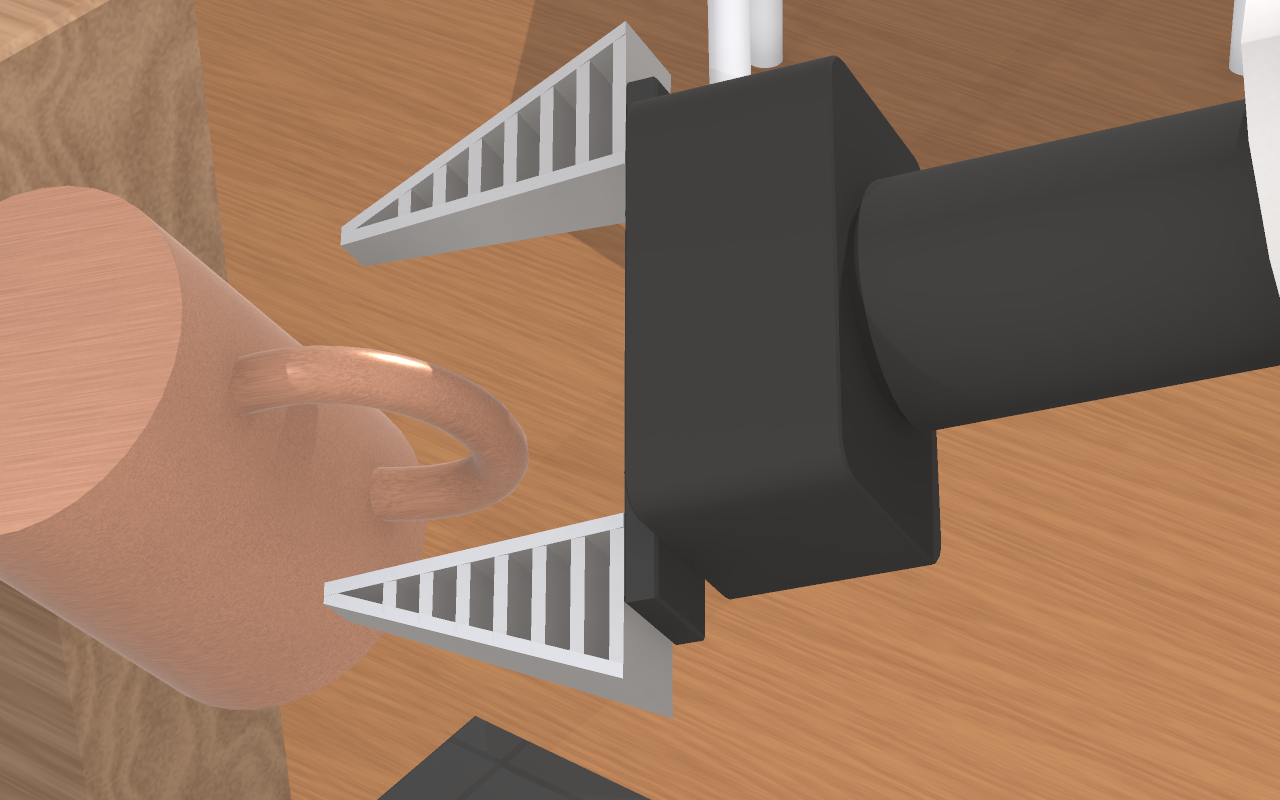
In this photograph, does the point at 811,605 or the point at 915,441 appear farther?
the point at 811,605

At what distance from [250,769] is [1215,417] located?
78.3 centimetres

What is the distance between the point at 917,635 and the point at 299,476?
4.811 ft

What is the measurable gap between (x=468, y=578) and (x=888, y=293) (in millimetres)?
86

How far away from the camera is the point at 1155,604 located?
2035 mm

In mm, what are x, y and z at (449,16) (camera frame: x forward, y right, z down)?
(2693, -157, -315)

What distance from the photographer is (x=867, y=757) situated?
1.926 m

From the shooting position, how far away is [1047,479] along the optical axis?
2.145 metres

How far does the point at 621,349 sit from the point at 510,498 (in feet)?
0.608

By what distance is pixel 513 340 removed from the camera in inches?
90.48

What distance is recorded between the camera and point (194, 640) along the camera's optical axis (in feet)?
1.916

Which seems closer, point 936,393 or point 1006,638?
point 936,393

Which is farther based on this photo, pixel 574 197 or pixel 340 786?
pixel 340 786

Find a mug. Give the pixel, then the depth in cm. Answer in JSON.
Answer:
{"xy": [207, 457], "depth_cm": 55.3}

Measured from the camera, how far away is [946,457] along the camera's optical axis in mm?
2169

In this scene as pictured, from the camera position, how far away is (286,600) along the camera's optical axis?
58.5cm

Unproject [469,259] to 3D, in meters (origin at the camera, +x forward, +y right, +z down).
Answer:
(2.387, -0.124, -0.102)

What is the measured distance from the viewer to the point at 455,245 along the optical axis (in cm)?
58.8
